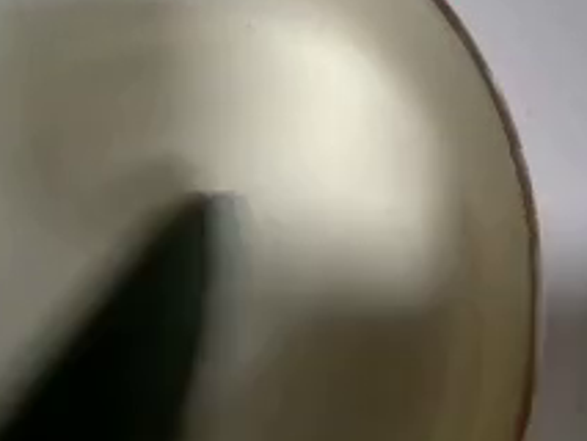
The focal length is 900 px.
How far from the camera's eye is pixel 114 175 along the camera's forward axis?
157mm

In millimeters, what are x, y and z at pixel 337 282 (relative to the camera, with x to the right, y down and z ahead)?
(8, 10, 145)

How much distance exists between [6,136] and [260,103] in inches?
1.69

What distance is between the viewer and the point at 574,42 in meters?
0.140

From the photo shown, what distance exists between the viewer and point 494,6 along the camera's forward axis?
145 mm

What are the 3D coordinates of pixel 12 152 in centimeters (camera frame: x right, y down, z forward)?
(-4.6, -1.1, 16.1)

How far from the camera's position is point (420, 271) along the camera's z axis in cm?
14.1

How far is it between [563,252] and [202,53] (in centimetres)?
7.0

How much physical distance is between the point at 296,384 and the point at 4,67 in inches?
2.90

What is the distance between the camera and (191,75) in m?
0.157

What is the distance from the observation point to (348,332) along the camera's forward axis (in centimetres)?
14.3

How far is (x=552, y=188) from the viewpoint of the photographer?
0.438 feet

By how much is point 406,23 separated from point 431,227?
3.3 cm

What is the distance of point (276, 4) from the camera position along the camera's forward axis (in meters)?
0.154

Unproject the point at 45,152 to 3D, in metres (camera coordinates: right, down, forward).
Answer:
(-0.040, -0.011, 0.160)

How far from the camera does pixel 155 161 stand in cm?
15.6

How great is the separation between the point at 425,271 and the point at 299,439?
0.108 feet
